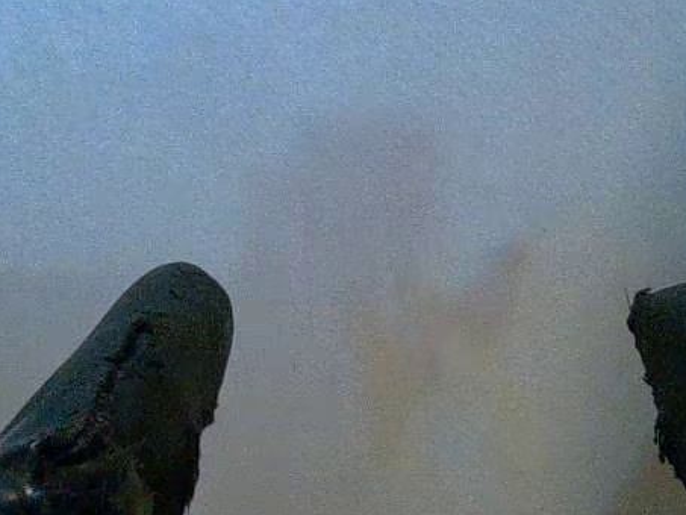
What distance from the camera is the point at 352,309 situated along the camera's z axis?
247 millimetres

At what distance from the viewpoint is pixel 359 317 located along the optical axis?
0.249m

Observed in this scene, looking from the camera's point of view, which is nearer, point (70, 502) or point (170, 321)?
point (70, 502)

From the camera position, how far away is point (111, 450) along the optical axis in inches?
2.56

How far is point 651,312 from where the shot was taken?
93 mm

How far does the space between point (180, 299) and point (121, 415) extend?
2.3 centimetres

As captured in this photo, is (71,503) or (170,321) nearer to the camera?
(71,503)

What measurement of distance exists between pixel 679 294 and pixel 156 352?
7.4 cm

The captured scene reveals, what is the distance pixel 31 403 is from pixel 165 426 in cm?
1.4

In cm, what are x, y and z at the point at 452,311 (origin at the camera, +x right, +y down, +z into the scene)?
(4.3, 2.1, 24.2)

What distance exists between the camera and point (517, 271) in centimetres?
22.5

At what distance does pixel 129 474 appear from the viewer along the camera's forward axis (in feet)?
0.220

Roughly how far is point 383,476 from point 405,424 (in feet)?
0.138

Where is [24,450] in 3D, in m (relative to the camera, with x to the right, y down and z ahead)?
(-0.030, 0.019, 0.061)

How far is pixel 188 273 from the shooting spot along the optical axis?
9.7cm

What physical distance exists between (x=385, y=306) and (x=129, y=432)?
181 mm

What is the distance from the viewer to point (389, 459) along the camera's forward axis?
30.6cm

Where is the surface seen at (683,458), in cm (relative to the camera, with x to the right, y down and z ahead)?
(4.7, 2.8, 8.2)

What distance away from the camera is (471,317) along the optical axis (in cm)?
24.2
